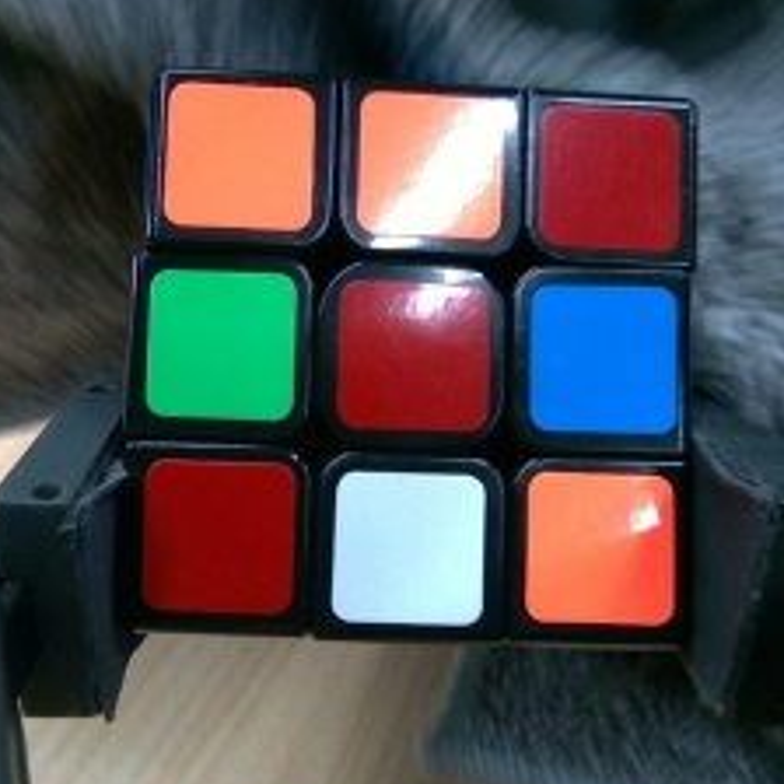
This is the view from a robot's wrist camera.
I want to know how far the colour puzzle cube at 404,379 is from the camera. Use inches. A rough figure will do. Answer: 3 in
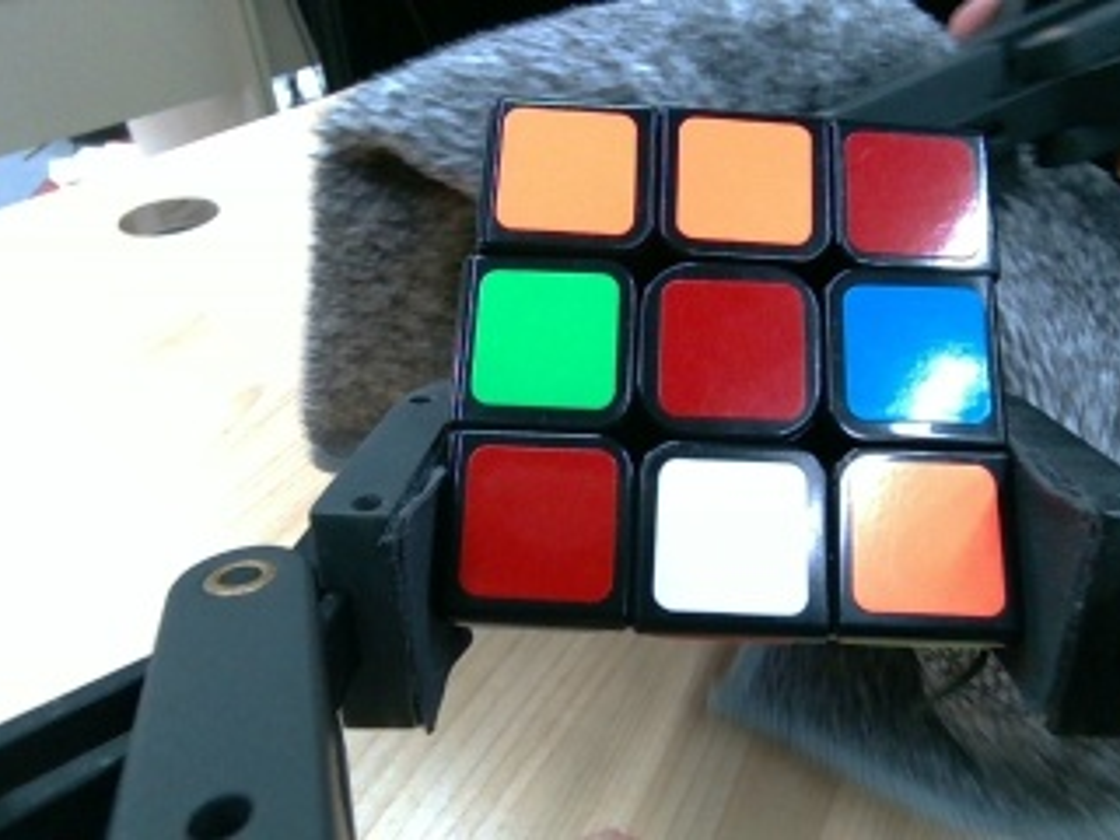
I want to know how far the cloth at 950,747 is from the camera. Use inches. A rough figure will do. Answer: 7 in
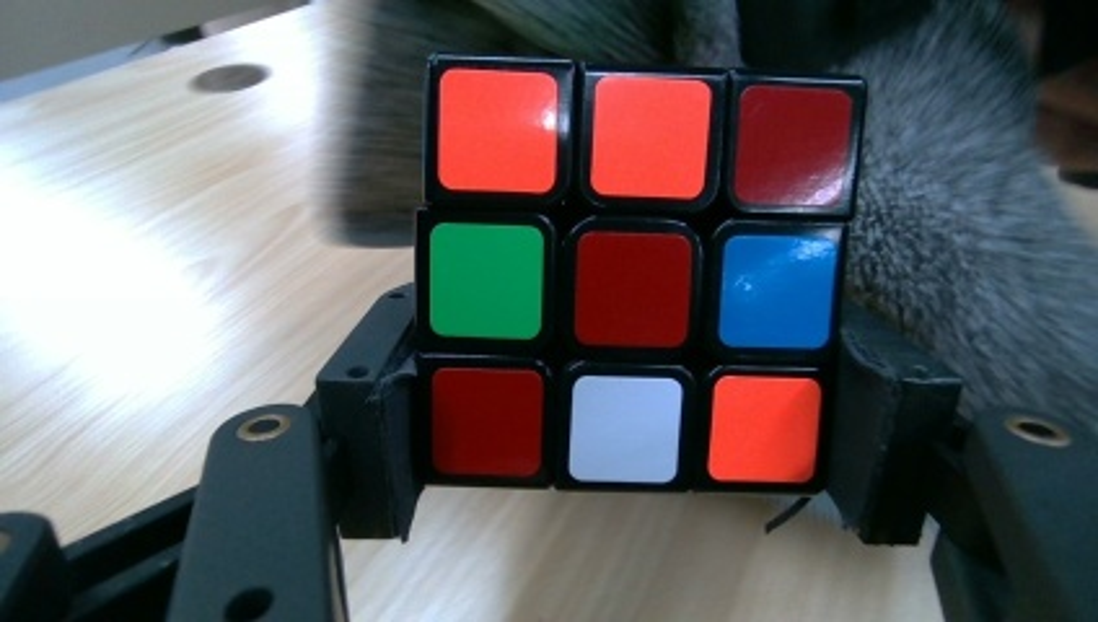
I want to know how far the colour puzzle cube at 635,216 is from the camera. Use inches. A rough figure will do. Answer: 3 in
